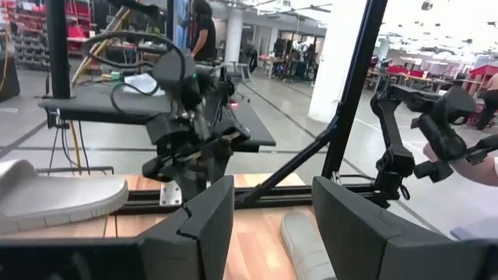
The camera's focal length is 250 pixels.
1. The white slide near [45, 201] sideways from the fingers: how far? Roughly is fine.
28 cm to the left
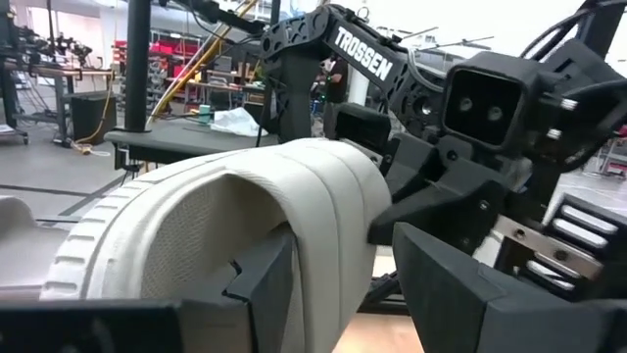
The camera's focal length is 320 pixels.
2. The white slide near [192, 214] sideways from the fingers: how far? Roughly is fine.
5 cm to the left
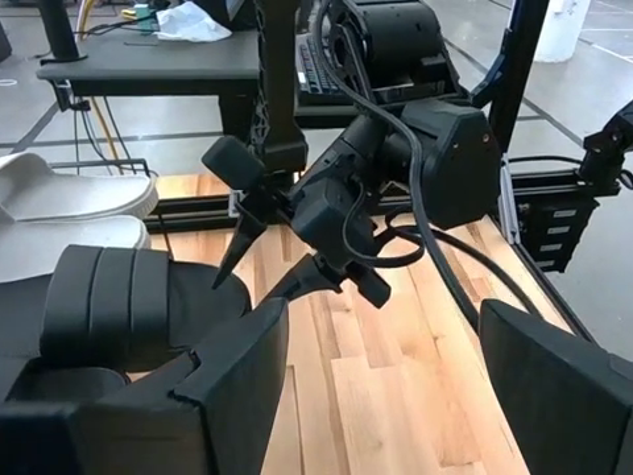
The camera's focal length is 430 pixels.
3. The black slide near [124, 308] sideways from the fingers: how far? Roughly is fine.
17 cm to the left
